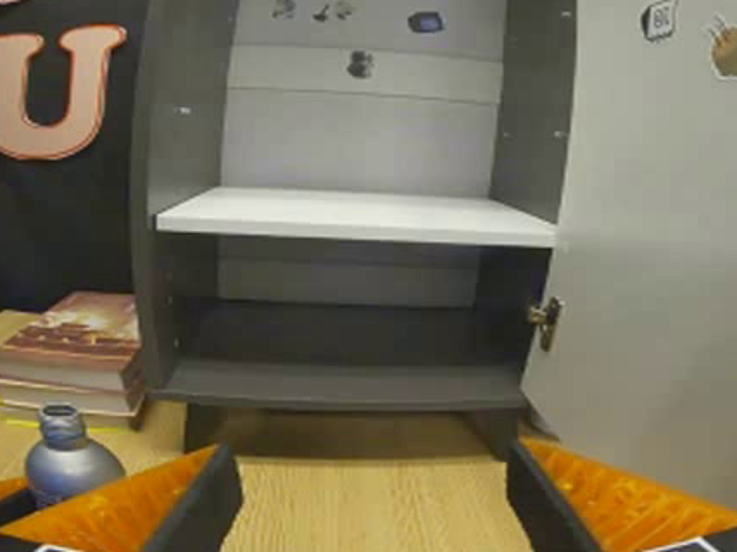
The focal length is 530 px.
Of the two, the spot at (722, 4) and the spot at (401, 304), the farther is the spot at (401, 304).
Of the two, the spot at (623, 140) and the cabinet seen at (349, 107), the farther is the cabinet seen at (349, 107).
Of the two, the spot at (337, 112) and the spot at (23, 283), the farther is the spot at (23, 283).
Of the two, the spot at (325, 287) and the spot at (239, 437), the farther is the spot at (325, 287).
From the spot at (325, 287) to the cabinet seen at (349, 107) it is 0.32 m.
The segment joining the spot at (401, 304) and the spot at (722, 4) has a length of 0.70 m.
